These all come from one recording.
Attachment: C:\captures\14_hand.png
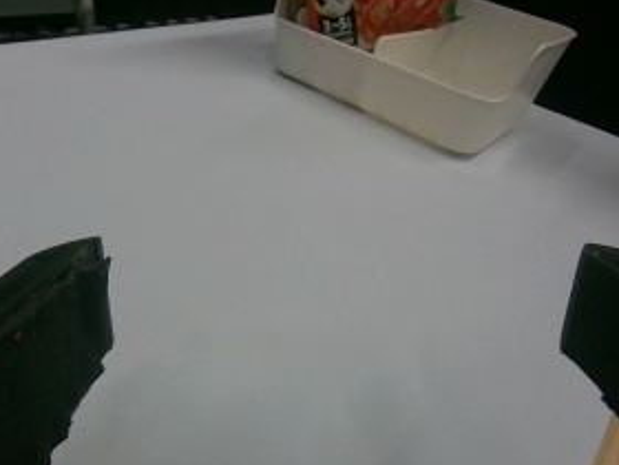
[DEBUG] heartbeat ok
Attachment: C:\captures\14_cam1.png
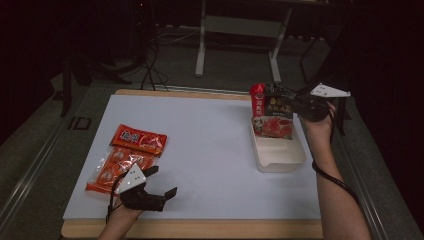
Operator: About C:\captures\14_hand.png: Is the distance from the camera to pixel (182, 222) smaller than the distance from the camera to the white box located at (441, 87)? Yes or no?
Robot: Yes.
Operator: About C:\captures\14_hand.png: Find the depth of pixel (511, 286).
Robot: 27.4 centimeters or so.
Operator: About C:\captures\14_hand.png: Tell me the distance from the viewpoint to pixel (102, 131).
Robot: 32.2 centimeters, roughly.
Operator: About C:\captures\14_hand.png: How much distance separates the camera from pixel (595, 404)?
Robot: Depth: 21.8 centimeters.
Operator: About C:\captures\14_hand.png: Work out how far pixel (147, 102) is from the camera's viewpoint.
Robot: It's about 36.8 centimeters away.
